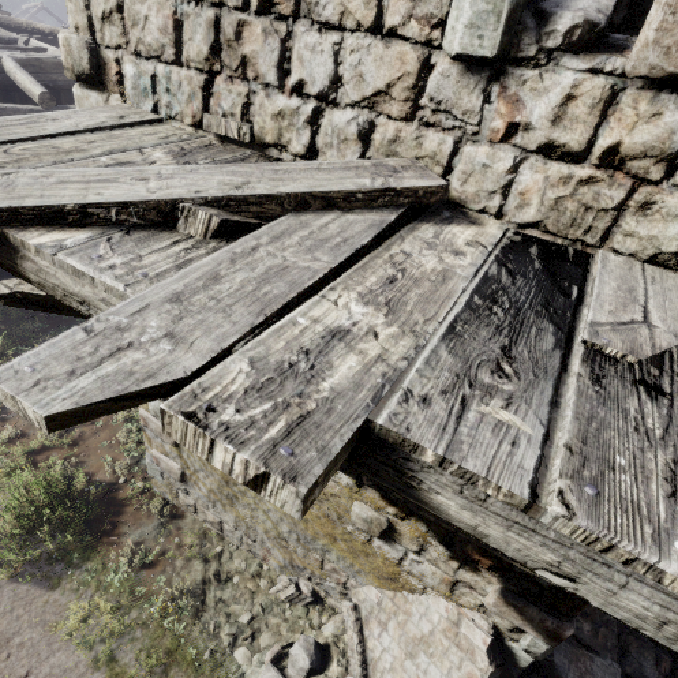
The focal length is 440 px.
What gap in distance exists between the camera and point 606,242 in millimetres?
2581

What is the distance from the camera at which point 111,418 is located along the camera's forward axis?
9.14 metres

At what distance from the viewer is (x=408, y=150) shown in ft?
9.41

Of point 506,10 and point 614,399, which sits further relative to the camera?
point 506,10

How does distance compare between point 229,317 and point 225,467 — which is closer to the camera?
point 225,467

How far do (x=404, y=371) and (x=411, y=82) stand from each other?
2.05 meters

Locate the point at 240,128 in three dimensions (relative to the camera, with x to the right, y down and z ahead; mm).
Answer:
(-759, -1612, 3329)

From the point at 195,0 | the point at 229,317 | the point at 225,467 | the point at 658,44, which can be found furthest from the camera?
the point at 195,0

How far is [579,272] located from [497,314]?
818 millimetres

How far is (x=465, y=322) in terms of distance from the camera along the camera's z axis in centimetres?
181

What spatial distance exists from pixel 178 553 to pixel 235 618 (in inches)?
56.0

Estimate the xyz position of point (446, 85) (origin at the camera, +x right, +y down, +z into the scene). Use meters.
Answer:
(0.63, -1.49, 2.59)

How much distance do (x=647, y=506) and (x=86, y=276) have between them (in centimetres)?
202

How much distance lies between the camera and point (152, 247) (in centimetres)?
193

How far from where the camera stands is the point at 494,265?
2308mm

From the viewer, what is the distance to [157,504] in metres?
7.39

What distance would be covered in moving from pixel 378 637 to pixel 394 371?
531 cm

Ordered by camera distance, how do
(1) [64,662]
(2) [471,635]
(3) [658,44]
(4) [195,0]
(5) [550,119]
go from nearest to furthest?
(3) [658,44], (5) [550,119], (4) [195,0], (2) [471,635], (1) [64,662]

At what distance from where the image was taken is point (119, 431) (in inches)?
345

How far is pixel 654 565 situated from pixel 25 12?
2967 inches

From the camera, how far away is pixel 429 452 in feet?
4.08

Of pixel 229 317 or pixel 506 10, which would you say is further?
pixel 506 10

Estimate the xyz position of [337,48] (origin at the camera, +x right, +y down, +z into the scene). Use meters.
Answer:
(-0.01, -1.84, 2.78)
